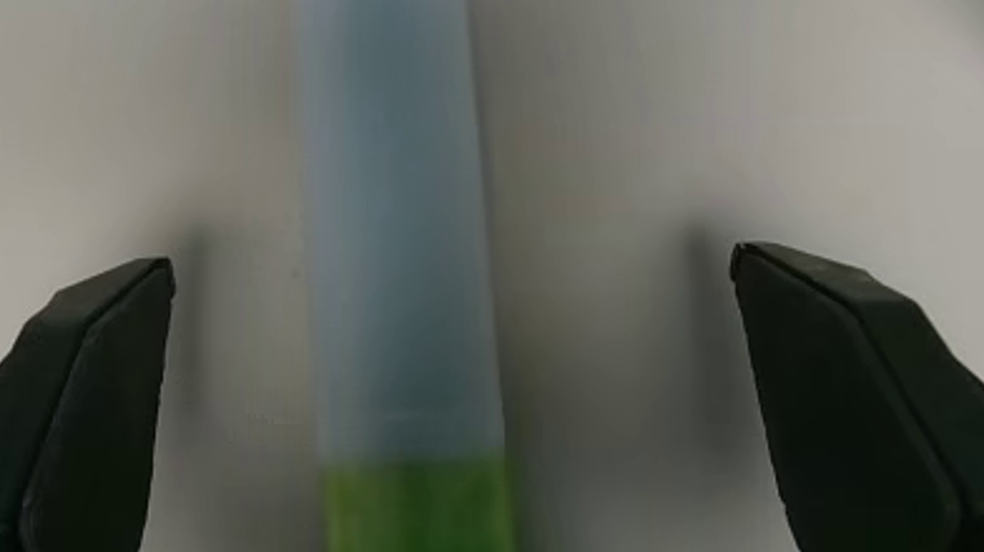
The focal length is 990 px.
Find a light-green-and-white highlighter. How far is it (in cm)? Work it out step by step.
Location: (397, 370)
Edges: (312, 300), (490, 289)
Size in the image = sqrt((490 - 312)^2 + (300 - 289)^2) = 178 px
Real size: about 2.5 cm
Distance from the camera = focal length * real size / size in the image = 990 * 2.5 / 178 = 13.9 cm
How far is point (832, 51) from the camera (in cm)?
13.6
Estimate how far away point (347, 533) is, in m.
0.135
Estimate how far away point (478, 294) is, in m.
0.139
